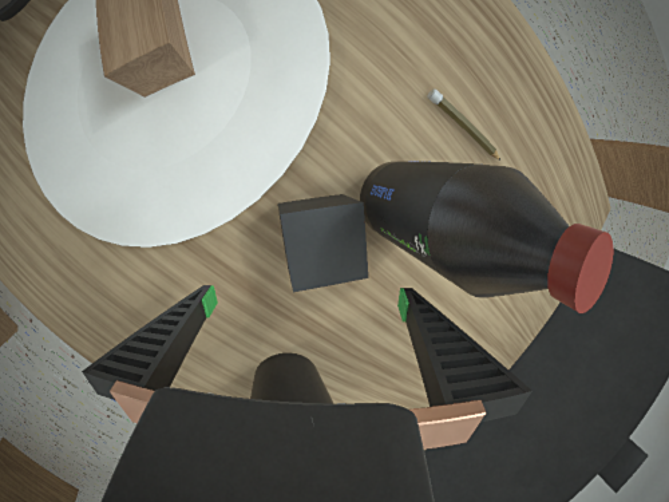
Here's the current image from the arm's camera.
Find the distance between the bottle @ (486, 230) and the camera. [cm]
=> The camera's distance to the bottle @ (486, 230) comes out to 10 cm.
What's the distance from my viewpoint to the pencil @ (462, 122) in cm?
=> The camera's distance to the pencil @ (462, 122) comes out to 22 cm.
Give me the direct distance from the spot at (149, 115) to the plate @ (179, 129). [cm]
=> The plate @ (179, 129) lies at a distance from the spot at (149, 115) of about 3 cm.
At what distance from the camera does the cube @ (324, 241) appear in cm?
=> Measured from the camera, the cube @ (324, 241) is 18 cm away.
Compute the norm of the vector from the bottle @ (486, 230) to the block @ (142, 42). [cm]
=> Taking depth into account, the bottle @ (486, 230) and the block @ (142, 42) are 19 cm apart.
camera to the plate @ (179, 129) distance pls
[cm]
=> Relative to the camera, the plate @ (179, 129) sits at a depth of 18 cm.
